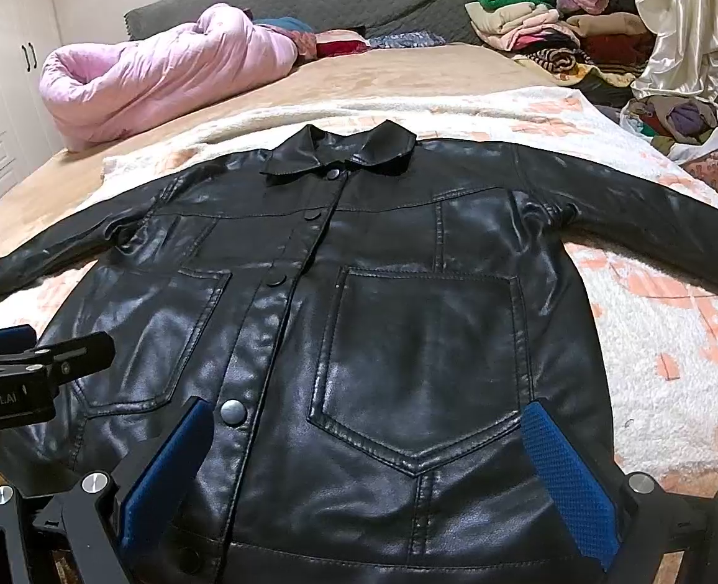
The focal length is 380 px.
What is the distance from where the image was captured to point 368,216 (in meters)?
0.364

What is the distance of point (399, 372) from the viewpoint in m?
0.226

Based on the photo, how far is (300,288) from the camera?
28.5 centimetres

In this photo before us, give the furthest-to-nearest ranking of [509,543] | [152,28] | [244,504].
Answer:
[152,28]
[244,504]
[509,543]

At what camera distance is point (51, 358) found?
0.121m

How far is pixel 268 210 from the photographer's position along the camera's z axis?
402mm

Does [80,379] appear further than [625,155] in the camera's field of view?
No

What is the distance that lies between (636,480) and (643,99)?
1.824 meters

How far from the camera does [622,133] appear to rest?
52.2 centimetres

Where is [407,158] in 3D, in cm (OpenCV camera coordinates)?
(5.8, -16.1, 44.1)

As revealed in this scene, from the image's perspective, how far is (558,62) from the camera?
1261 millimetres

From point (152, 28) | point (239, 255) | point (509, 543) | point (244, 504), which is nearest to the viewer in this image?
point (509, 543)

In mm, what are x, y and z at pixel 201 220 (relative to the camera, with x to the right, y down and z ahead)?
(-178, -81, 400)

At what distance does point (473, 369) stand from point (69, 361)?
21.8 cm

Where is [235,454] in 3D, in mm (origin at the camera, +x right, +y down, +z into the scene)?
(-73, 94, 201)

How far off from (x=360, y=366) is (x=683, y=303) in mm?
278

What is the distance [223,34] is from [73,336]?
3.561ft

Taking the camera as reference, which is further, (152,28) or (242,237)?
(152,28)

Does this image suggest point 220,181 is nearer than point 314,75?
Yes

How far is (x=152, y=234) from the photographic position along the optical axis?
15.30 inches

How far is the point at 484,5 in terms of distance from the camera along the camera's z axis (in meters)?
1.406

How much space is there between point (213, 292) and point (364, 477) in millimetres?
188

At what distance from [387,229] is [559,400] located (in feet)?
0.689
